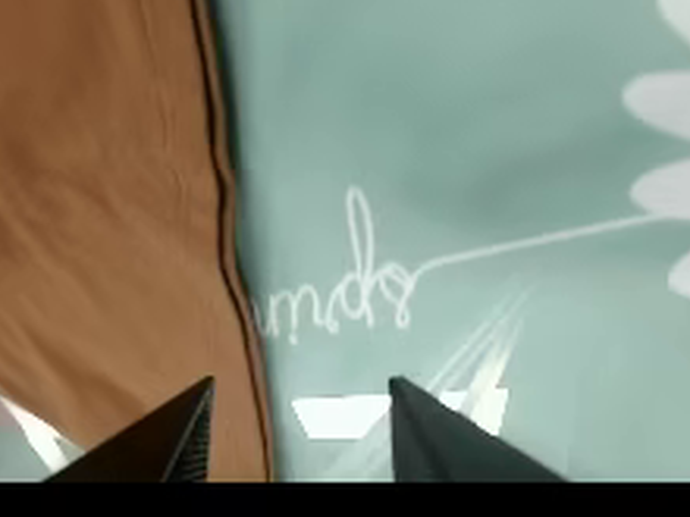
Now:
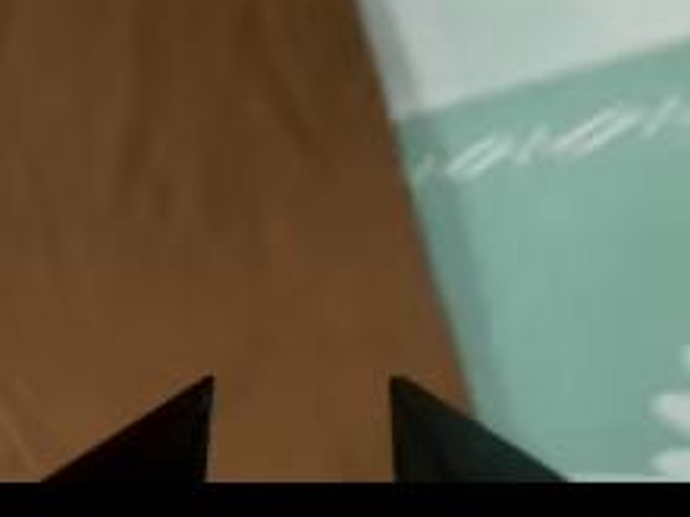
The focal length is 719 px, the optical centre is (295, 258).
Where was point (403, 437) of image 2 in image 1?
on the gripper
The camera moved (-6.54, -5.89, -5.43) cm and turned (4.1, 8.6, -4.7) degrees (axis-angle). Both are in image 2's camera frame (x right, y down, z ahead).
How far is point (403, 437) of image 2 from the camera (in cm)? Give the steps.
Match in image 1: it moves with the camera, so can't triangulate
Depth: about 17.9 cm
